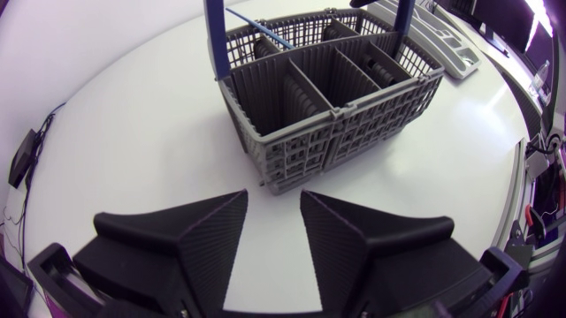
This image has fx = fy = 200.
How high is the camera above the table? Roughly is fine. Roughly 21 centimetres
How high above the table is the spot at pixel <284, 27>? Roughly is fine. Roughly 10 centimetres
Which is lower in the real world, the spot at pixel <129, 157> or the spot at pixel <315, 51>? The spot at pixel <129, 157>
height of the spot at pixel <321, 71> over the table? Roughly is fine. Roughly 7 centimetres
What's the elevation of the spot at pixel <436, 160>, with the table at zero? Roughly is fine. Roughly 0 centimetres
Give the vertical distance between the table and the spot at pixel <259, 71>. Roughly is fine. Roughly 9 centimetres
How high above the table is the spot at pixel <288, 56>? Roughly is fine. Roughly 10 centimetres
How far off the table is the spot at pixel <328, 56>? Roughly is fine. Roughly 9 centimetres
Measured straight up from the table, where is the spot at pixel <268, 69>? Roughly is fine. Roughly 9 centimetres
